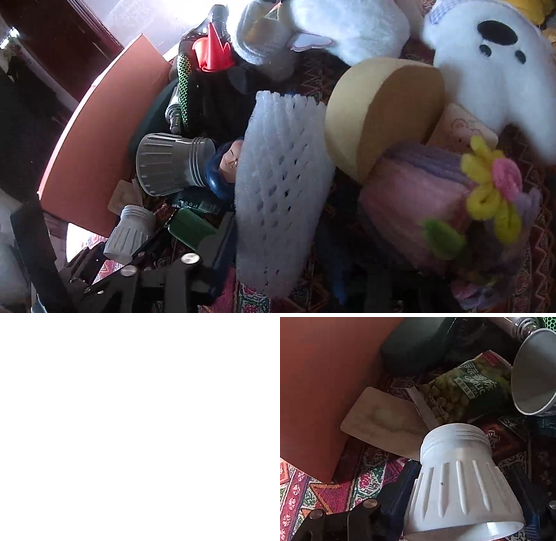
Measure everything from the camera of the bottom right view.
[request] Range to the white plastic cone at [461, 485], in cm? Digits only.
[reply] 7.7
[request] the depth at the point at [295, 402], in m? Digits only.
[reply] 0.124
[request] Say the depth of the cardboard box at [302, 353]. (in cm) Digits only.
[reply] 12.0
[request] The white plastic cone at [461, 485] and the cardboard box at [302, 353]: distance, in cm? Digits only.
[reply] 13.8
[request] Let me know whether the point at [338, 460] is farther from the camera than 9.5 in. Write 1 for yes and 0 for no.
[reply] 0
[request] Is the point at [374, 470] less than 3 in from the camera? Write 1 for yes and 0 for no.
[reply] 0
